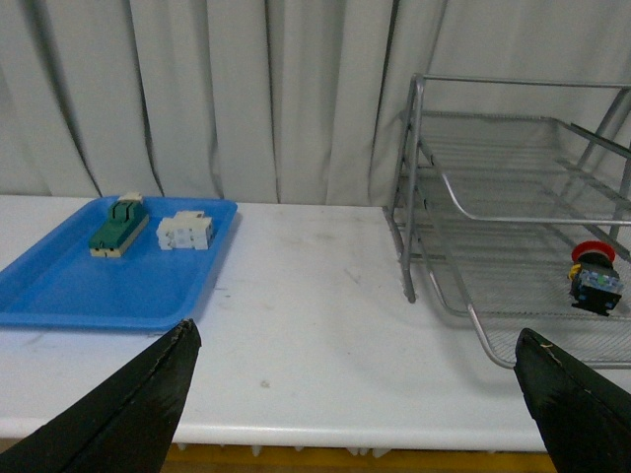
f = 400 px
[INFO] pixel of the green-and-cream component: (119, 225)
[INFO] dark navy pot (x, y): Dark navy pot not visible.
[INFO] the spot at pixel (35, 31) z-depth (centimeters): 60.1
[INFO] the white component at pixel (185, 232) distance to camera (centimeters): 61.8
